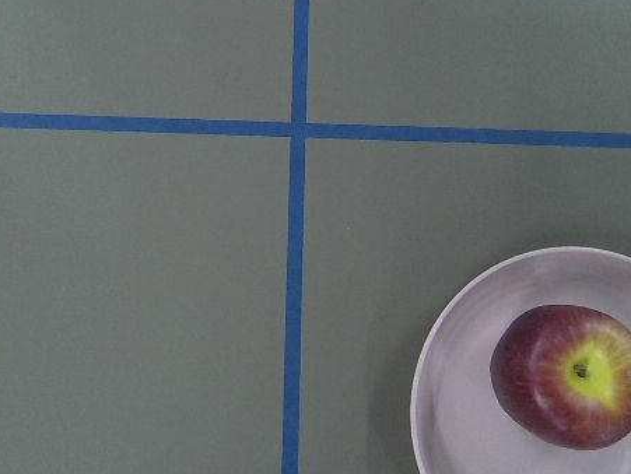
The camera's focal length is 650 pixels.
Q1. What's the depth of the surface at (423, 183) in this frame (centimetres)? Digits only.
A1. 42.8

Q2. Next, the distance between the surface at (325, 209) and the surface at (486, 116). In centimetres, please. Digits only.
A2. 12.4

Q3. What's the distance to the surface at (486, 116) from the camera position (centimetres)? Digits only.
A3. 43.5

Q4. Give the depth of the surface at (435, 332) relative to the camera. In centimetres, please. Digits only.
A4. 39.1

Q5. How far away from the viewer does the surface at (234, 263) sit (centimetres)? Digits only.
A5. 41.4

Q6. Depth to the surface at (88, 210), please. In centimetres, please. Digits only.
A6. 41.1

